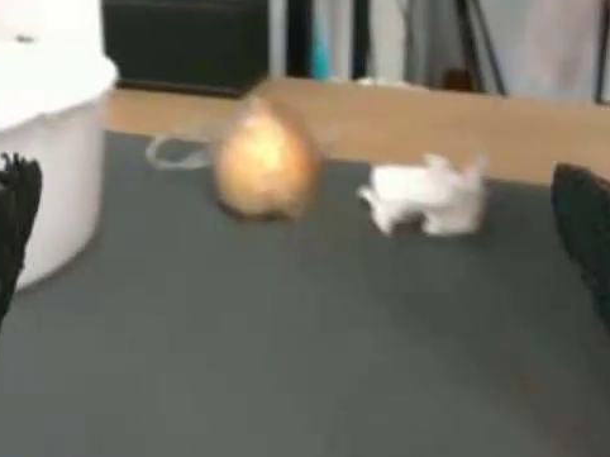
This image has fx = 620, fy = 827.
1. Guess how far the spot at (408, 180) is from the lens. Answer in cm. Just the number.
49.4
2. Tell me the distance between the spot at (438, 58) and the spot at (77, 280). Answer in cm. Just the number.
282.4
3. Given the spot at (303, 372) and the spot at (438, 58), return the one closer to the camera.
spot at (303, 372)
4. I'm trying to figure out if the spot at (281, 150) or the spot at (291, 58) is closer to the camera. Which?
spot at (281, 150)
5. what is distance of the spot at (77, 280) to the camera
Answer in cm. Just the number.
42.4
6. Depth reading at the spot at (211, 293) (cm)? Just the number.
41.6
